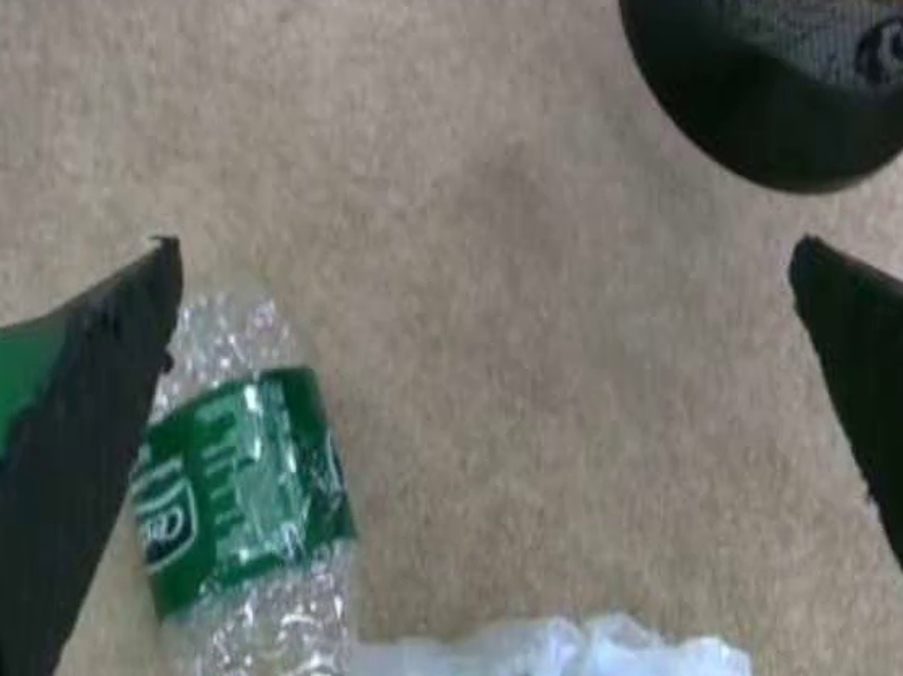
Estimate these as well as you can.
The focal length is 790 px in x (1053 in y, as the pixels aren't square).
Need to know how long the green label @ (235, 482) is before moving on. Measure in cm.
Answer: Judging from the image, the green label @ (235, 482) is about 7.6 centimeters long.
